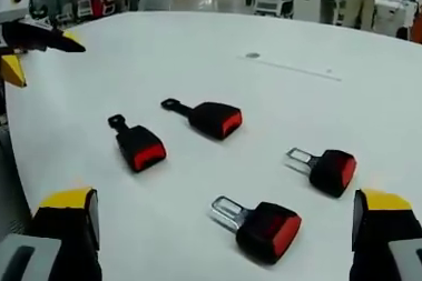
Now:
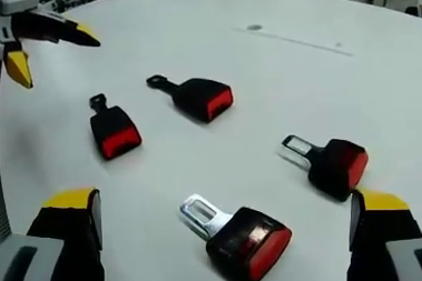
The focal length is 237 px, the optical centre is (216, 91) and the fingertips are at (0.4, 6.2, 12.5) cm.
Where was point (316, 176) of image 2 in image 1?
[316, 178]
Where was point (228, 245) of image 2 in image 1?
[255, 229]
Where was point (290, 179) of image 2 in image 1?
[294, 182]
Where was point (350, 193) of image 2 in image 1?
[347, 192]
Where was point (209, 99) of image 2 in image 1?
[223, 120]
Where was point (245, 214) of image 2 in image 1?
[265, 207]
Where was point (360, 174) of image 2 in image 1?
[350, 177]
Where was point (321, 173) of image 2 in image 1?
[319, 176]
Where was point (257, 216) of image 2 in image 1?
[275, 207]
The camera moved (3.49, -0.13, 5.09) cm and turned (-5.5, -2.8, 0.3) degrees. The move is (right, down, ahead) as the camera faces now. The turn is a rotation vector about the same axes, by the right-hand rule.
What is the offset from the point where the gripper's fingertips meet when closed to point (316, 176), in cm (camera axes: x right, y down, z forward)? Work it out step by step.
In image 1: (316, 178)
Lens distortion: too large to triangulate
Estimated depth ≈ 18.8 cm
Right of the camera ≈ 9.0 cm
Down from the camera ≈ 7.6 cm
Offset = (right, down, depth) - fingertips = (9.0, 7.6, 18.8) - (0.4, 6.2, 12.5) = (8.6, 1.4, 6.3) cm
Between the fingers? no
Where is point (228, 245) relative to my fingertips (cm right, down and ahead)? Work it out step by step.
In image 1: (255, 229)
Lens distortion: large, but it mostly cancels out here
Without the rotation = (255, 229) rotated by (5.5, 2.8, -0.3) degrees = (265, 201)
Shift in y = 201 - 245 = -44 px
Pixels from centre = 201 - 91 = 110 px
Depth = (focal length × move down - pixels from centre × move ahead) / shift = (237 × (-0.13) - 110 × 5.09) / (-44) = (-30.81 - 559.9) / (-44) = -590.71 / (-44) = 13.4 cm
Right of the camera ≈ 0.8 cm
Down from the camera ≈ 10.3 cm
Offset = (right, down, depth) - fingertips = (0.8, 10.3, 13.4) - (0.4, 6.2, 12.5) = (0.4, 4.1, 0.9) cm
Between the fingers? no
